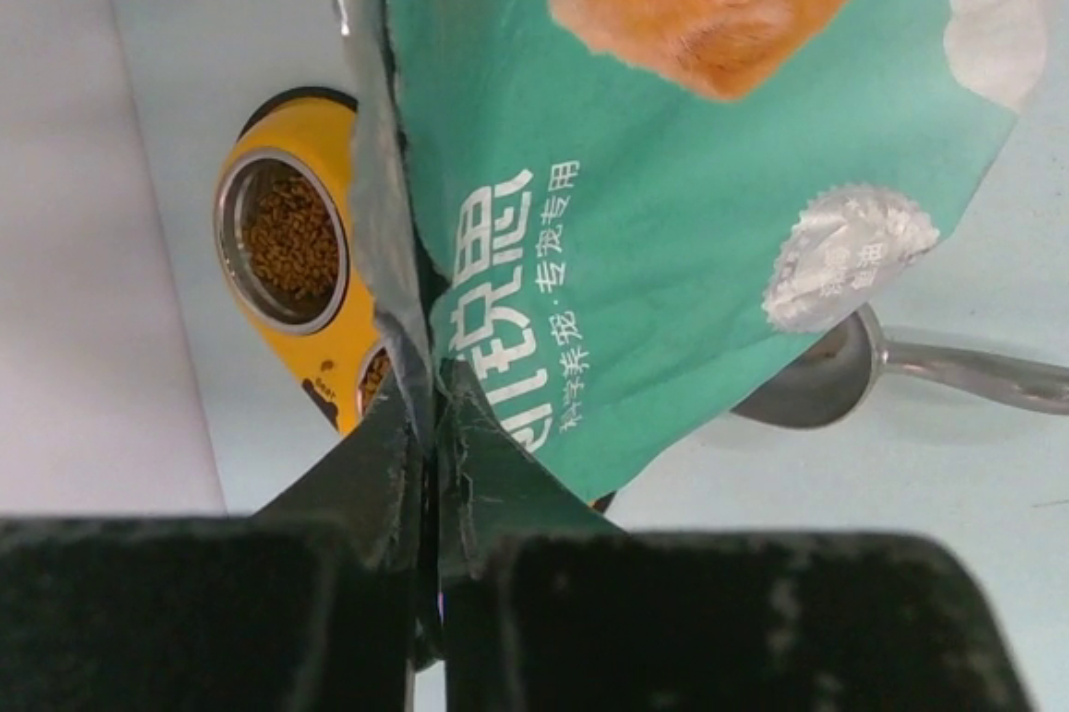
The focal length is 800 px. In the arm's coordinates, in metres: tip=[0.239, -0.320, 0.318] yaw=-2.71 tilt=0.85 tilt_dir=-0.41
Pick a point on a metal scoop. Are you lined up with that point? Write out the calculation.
Metal scoop: pixel (959, 377)
Where the gripper would land if lowered vertically: (822, 173)
Gap right in the picture ≈ 0.071 m
Gap up in the picture ≈ -0.078 m
Picture right, in the arm's axes = (cos(yaw), sin(yaw)) = (cos(-2.71), sin(-2.71)) = (-0.908, -0.418)
Picture up, in the arm's axes = (-sin(yaw), cos(yaw)) = (0.418, -0.908)
Move = gap right × picture right + gap up × picture up = 0.071 × (-0.908, -0.418) + (-0.078) × (0.418, -0.908) = (-0.097, 0.041) m
New position = tip + move = (0.239, -0.320) + (-0.097, 0.041) = (0.142, -0.279) m
Length of the move = √((-0.097)² + 0.041²) = 0.105 m
Lined up (within 0.02 m)? 0.105 ≥ 0.02, so no
